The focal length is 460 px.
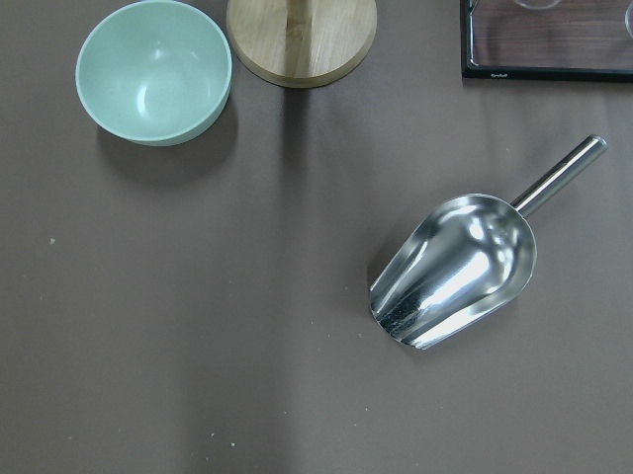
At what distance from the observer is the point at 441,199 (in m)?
0.432

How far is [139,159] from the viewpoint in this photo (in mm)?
440

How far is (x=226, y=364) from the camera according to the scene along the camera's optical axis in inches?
15.93

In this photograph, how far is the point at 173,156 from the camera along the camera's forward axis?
17.35 inches

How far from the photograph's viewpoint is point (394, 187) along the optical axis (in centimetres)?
43.5

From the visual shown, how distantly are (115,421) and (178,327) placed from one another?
0.095m

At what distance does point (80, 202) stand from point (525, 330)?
0.427m

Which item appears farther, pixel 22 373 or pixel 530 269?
pixel 22 373

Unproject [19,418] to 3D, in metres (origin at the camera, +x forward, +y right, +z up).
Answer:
(0.396, -0.260, -0.160)

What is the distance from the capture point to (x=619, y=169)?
1.436ft

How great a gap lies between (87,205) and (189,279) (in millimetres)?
122

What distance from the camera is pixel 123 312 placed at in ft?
1.356

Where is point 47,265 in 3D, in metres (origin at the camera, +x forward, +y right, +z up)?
(0.421, -0.249, -0.027)

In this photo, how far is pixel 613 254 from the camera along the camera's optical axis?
422 mm

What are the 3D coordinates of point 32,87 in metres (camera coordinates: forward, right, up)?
(0.454, -0.285, 0.148)

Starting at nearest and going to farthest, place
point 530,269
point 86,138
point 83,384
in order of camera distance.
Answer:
1. point 530,269
2. point 83,384
3. point 86,138

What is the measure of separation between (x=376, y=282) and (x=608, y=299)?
8.46 inches

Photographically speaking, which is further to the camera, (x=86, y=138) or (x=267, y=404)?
(x=86, y=138)

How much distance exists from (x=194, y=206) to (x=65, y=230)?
0.121 m

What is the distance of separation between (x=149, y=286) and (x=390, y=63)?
0.318 metres

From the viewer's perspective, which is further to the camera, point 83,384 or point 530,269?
point 83,384

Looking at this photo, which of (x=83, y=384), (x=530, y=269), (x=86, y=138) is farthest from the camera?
(x=86, y=138)

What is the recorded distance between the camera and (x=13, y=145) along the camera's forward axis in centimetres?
44.3
